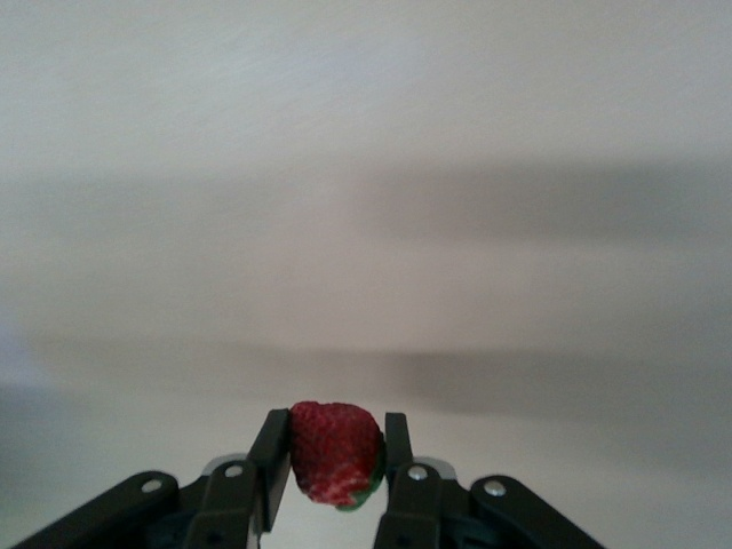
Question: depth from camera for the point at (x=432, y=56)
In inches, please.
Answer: I'd say 6.8 in.

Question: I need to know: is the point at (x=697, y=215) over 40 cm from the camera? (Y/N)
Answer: N

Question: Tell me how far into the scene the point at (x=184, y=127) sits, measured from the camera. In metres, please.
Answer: It's about 0.198 m away.

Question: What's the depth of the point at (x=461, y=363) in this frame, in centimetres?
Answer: Looks like 21.3 cm.

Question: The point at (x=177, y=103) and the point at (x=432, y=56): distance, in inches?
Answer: Close to 4.4 in.

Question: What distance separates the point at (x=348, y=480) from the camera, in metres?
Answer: About 0.134 m.

